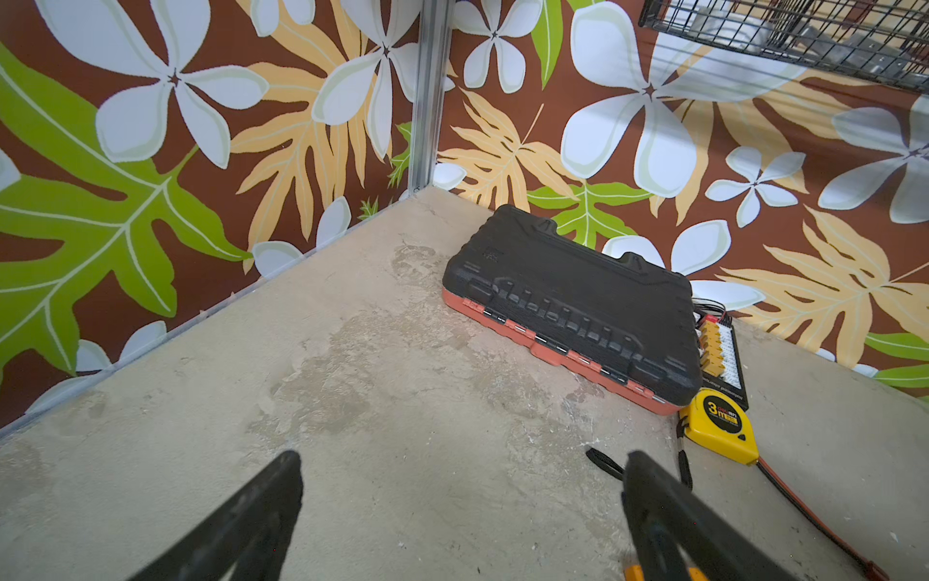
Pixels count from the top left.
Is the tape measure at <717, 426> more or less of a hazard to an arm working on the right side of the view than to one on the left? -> More
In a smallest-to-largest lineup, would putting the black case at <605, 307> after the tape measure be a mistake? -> No
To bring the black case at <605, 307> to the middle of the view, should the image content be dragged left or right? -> Left
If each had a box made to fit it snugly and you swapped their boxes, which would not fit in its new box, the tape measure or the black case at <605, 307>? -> The black case
